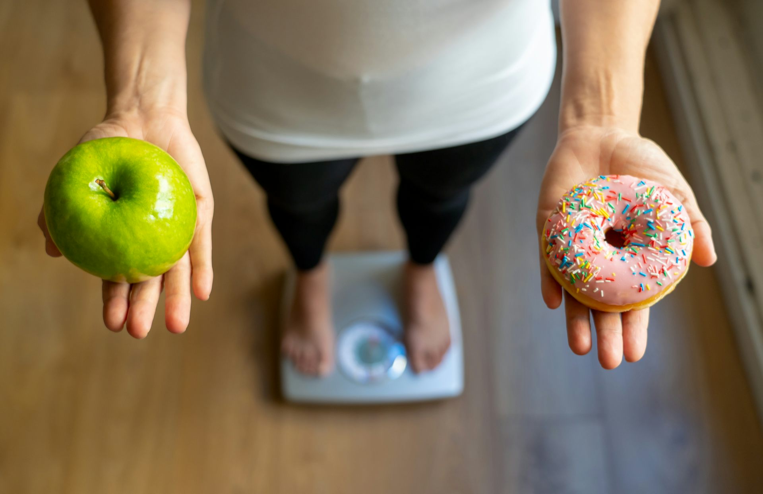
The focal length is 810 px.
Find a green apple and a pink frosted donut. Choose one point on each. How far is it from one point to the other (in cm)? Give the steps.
Green apple: pixel (121, 209), depth ~ 44.7 cm
Pink frosted donut: pixel (619, 242), depth ~ 51.7 cm
Offset across the image ~ 29.4 cm
Depth offset = 51.7 - 44.7 = 7.0 cm
Straight-line distance = sqrt(offset across the image**2 + depth offset**2) = sqrt(29.4**2 + 7.0**2) = 30.2 cm
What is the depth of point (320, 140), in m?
0.532
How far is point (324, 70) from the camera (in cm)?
49.2
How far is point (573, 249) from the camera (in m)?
0.477
